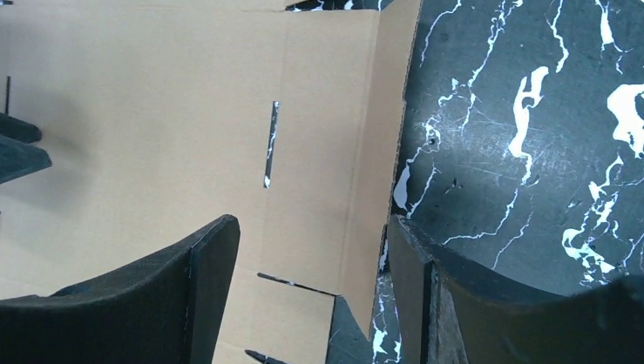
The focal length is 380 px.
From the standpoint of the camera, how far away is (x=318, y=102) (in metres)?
0.25

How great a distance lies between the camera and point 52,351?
5.3cm

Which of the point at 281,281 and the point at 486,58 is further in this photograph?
the point at 281,281

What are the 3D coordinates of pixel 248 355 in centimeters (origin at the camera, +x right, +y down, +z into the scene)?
(-5.3, 12.5, 27.4)

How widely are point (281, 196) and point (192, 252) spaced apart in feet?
0.52

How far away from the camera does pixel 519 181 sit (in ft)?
0.71

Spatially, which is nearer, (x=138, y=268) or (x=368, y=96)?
(x=138, y=268)

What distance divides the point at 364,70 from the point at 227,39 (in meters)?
0.10

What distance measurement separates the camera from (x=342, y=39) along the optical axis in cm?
24.1

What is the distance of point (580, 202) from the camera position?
0.677 ft

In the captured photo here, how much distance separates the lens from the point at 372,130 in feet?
0.78

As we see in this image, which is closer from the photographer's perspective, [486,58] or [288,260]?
[486,58]

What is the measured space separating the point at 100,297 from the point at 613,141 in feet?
0.79

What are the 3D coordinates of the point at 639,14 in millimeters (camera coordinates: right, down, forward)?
(168, -89, 194)

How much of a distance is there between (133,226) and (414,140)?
22.3 cm

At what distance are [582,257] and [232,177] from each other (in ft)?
0.73

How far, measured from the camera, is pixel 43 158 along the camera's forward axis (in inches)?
10.11

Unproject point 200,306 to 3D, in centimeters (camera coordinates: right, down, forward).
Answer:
(-3.4, 3.5, 10.6)

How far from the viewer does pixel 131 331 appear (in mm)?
70

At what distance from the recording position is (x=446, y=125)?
0.23 metres

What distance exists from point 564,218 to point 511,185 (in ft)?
0.11

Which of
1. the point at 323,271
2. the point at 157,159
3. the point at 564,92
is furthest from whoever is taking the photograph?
the point at 157,159

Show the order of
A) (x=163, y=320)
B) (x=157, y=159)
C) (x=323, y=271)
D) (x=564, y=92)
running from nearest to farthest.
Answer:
1. (x=163, y=320)
2. (x=564, y=92)
3. (x=323, y=271)
4. (x=157, y=159)
